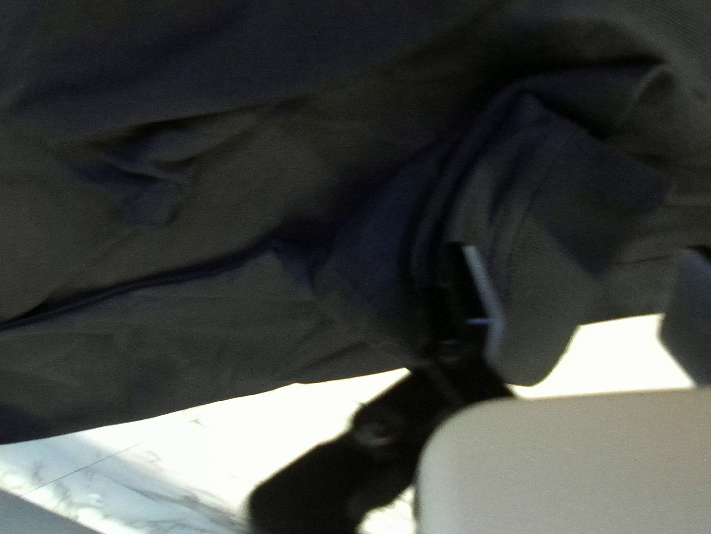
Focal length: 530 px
<question>Could you estimate how far the surface at (694, 22) is from the camera?
Options: 13.4 cm | 29.1 cm</question>
<answer>13.4 cm</answer>
<question>Could you estimate how far the surface at (473, 92) is from the camera?
Options: 16.9 cm | 25.0 cm</question>
<answer>16.9 cm</answer>
<question>Could you estimate how far the surface at (484, 353) is from the camera?
Options: 45.1 cm | 22.7 cm | 5.7 cm | 11.4 cm</question>
<answer>11.4 cm</answer>
<question>Could you estimate how far the surface at (61, 486) is from the camera?
Options: 51.9 cm | 24.0 cm</question>
<answer>51.9 cm</answer>
<question>Could you estimate how far the surface at (623, 501) is from the camera?
Options: 16.8 cm | 10.2 cm | 27.5 cm | 6.2 cm</question>
<answer>6.2 cm</answer>
<question>Could you estimate how far the surface at (311, 304) is from the camera?
Options: 88.4 cm | 48.0 cm | 26.0 cm | 14.1 cm</question>
<answer>26.0 cm</answer>
<question>Estimate the distance between the camera and the surface at (310, 485).
Options: 4.3 cm | 18.6 cm | 38.8 cm | 8.9 cm</question>
<answer>8.9 cm</answer>
<question>In three-dimensional space, how far apart are the surface at (694, 22) and the surface at (623, 501)?
Options: 12.5 cm | 7.1 cm | 21.7 cm</question>
<answer>12.5 cm</answer>
